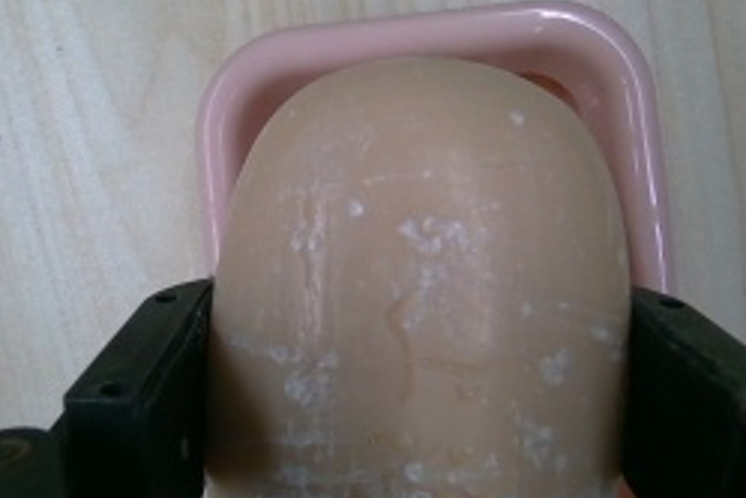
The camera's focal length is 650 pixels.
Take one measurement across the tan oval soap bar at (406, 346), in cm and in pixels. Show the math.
Real size ≈ 4.8 cm
Edge pixels: (211, 346), (621, 346)
Size in the image = 621 - 211 = 410 px
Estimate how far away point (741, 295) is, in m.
0.15
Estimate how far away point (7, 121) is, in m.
0.15
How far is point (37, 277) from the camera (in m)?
0.15
